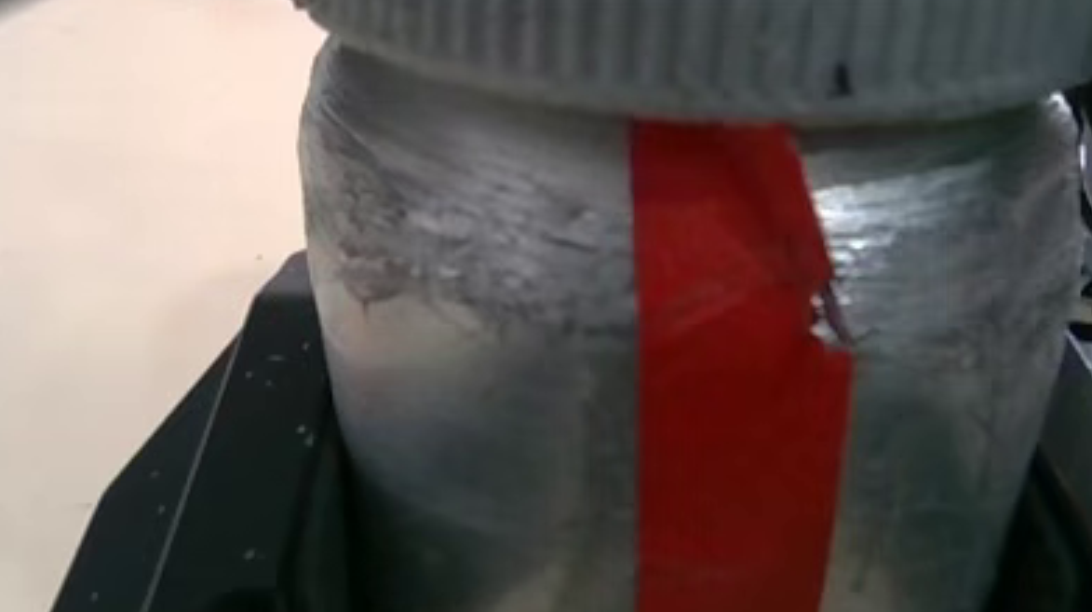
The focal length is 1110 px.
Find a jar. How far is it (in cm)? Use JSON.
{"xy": [688, 440], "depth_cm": 5.6}
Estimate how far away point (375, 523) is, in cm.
6.6
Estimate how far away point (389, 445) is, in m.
0.062
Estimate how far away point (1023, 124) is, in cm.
6.0
